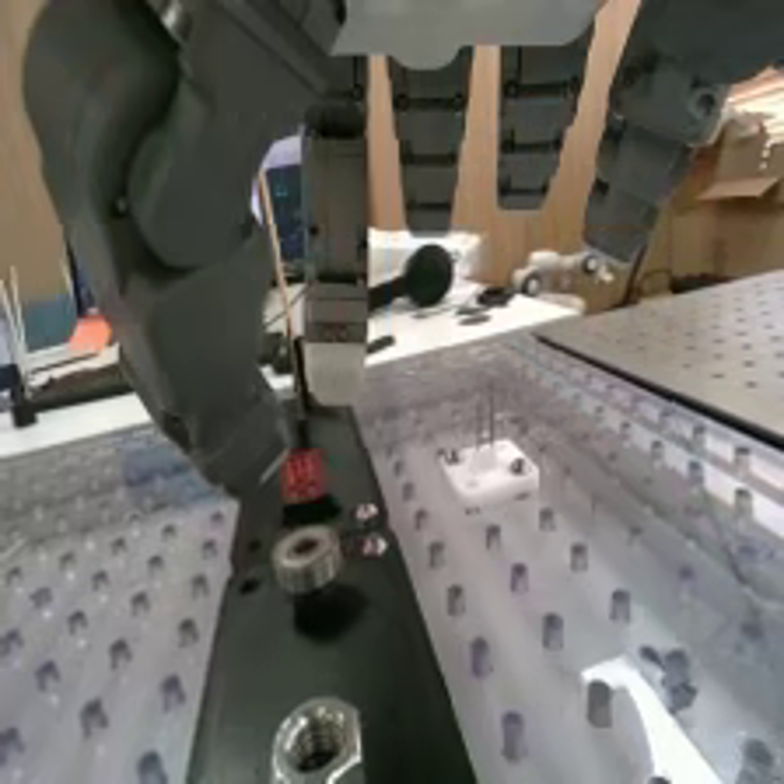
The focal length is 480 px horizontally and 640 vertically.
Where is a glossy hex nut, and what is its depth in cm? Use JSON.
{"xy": [320, 743], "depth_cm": 10.5}
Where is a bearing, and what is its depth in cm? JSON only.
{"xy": [309, 568], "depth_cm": 15.7}
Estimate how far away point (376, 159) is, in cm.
245.5
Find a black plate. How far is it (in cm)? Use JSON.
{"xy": [393, 684], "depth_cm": 13.4}
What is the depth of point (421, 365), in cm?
42.8
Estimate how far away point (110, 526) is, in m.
0.263
